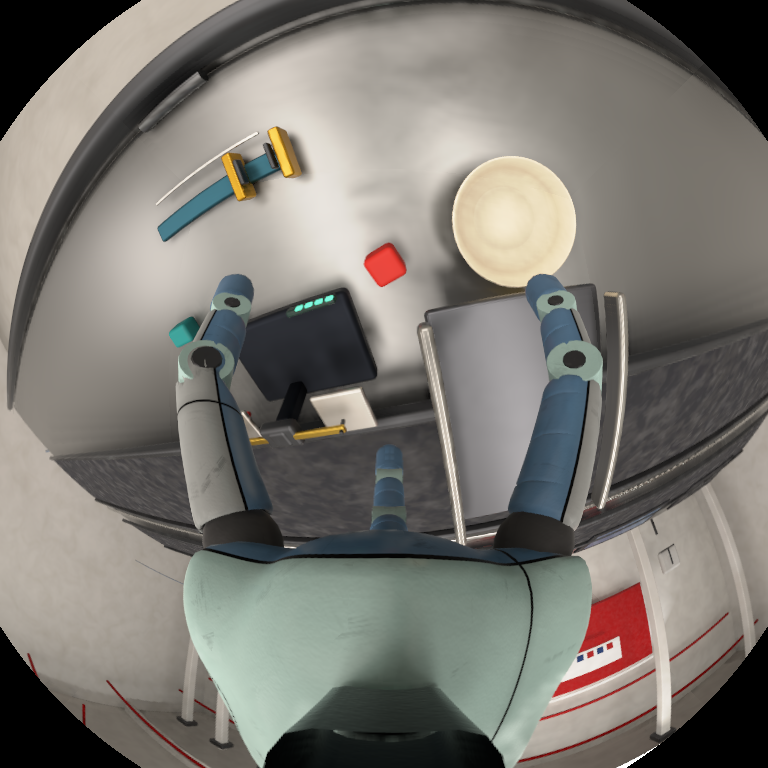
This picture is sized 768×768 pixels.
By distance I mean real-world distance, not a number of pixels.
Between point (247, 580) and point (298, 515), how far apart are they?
701mm

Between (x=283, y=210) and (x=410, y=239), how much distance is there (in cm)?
14.3

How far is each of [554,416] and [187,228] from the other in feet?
1.29

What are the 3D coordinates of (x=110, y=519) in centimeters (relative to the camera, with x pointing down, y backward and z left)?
(262.0, -289.1, 528.8)

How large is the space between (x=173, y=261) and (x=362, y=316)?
276mm

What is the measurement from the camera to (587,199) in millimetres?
207

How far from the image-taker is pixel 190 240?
250 mm

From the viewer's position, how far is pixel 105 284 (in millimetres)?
266

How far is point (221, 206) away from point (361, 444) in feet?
1.25

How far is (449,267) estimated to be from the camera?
0.934ft

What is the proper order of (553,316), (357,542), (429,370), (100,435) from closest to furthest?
(357,542) → (553,316) → (429,370) → (100,435)

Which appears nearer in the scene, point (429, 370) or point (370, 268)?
point (429, 370)

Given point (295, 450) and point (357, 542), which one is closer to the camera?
point (357, 542)

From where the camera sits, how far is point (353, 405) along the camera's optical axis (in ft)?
0.95

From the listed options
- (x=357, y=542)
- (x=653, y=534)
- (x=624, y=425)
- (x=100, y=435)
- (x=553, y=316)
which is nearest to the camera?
(x=357, y=542)

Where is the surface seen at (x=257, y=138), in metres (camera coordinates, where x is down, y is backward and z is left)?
(-0.258, -0.182, 0.133)

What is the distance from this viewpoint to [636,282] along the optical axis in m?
0.26

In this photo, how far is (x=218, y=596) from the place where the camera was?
0.03 meters

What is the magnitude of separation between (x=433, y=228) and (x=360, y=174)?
3.80 inches

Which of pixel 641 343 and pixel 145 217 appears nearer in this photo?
pixel 145 217

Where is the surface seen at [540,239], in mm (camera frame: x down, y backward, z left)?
(-161, -241, -175)

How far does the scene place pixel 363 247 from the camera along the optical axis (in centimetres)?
27.2

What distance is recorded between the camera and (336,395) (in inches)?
11.12
